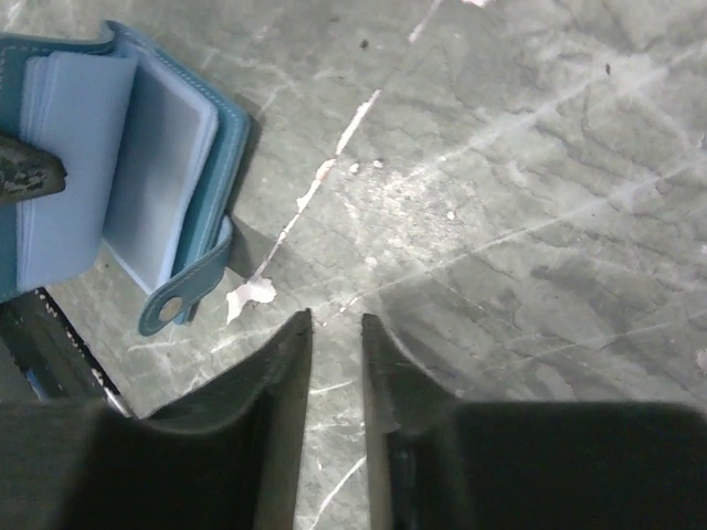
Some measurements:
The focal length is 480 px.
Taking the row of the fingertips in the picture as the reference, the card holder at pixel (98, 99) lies above it.
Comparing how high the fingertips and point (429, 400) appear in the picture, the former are higher.
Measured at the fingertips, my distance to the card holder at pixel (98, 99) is 11 centimetres.
